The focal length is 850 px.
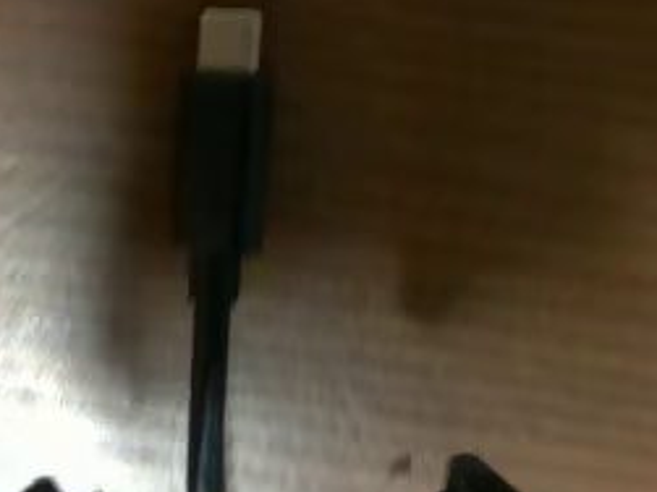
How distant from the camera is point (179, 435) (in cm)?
12.1

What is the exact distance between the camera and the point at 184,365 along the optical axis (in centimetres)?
11.8

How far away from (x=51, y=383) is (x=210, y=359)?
23 millimetres

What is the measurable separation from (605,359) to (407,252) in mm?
33

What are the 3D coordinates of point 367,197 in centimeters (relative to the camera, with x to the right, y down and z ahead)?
(0.5, -0.7, 11.6)

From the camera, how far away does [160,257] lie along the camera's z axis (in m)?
0.114

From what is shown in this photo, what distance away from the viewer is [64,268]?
11.3 centimetres

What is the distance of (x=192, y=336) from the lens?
0.117 metres

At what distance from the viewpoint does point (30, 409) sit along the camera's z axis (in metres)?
0.117

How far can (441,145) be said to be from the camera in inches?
4.53

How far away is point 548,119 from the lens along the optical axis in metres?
0.116

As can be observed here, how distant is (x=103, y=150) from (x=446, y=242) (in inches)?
1.88

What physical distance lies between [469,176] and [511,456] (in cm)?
4.2

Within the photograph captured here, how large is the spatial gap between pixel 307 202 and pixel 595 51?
1.66 inches

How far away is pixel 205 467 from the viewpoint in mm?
121

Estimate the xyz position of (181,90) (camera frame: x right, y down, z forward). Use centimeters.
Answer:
(-1.9, -2.0, 10.9)

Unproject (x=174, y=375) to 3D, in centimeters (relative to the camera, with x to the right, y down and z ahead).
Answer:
(-2.2, 1.8, 11.9)

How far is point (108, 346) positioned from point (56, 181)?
0.024 meters
